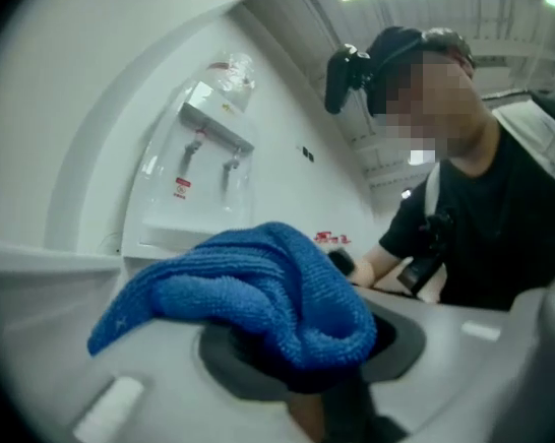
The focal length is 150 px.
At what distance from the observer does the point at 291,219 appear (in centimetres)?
112.5

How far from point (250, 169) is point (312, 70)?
2.444 metres

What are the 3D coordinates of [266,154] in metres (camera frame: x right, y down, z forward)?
(-0.082, -0.461, 1.012)

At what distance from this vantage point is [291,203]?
3.788 ft

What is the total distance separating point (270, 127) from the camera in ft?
3.540

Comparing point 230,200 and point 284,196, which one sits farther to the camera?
point 284,196

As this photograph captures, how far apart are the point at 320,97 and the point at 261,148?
2045 mm

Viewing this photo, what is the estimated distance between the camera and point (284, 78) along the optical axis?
1.345 metres

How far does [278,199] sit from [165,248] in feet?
2.755

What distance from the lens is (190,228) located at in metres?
0.325

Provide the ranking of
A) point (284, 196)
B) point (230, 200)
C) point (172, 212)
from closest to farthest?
point (172, 212) < point (230, 200) < point (284, 196)

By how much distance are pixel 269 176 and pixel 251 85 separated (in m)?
0.558

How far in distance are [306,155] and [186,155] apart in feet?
4.436

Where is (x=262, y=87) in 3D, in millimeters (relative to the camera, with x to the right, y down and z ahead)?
(-164, -1129, 1049)

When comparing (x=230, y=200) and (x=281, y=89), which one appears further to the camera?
(x=281, y=89)

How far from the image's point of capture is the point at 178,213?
0.307m

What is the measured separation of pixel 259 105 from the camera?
1.004m

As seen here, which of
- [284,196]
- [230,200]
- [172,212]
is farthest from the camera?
[284,196]

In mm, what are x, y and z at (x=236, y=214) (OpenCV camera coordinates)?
(-115, -18, 427)

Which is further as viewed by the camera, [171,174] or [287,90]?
[287,90]

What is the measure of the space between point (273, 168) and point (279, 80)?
3.657 feet

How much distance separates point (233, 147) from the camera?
43.9cm

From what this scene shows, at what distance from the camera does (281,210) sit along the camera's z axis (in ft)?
3.444
